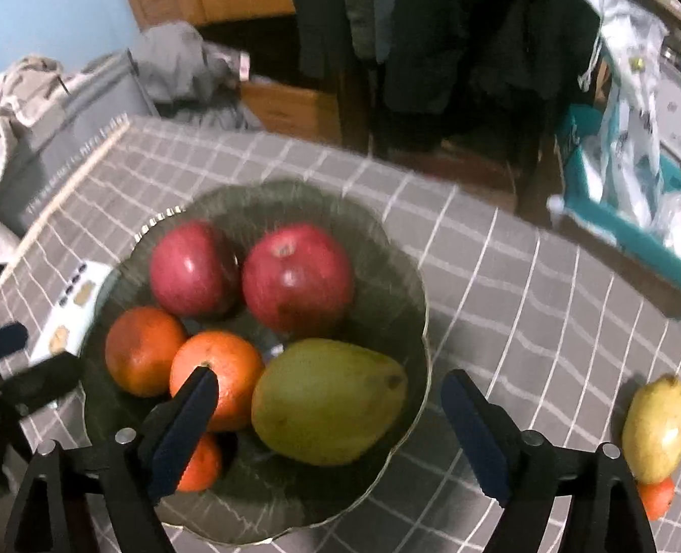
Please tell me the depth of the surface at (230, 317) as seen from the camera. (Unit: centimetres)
about 22.3 centimetres
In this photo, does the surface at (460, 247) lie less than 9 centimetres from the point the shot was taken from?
nope
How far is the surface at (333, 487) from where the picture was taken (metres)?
about 0.129 metres
